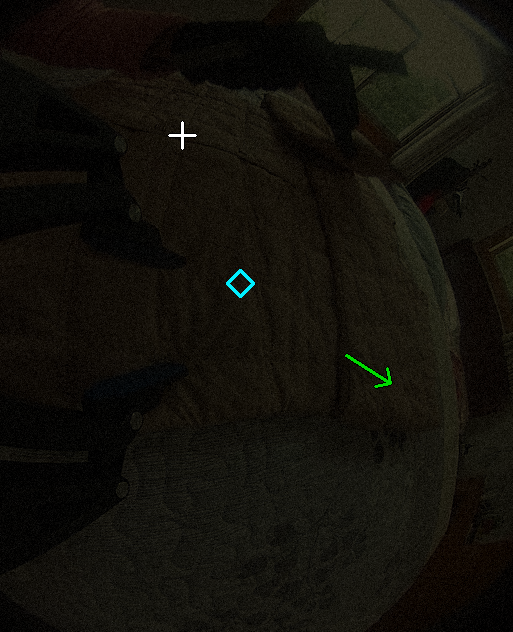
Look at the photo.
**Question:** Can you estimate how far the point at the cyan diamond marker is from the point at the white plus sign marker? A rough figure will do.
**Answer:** ~7 inches.

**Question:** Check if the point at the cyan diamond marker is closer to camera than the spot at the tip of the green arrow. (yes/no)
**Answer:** Yes.

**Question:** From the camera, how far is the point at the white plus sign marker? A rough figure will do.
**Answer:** ~7 inches.

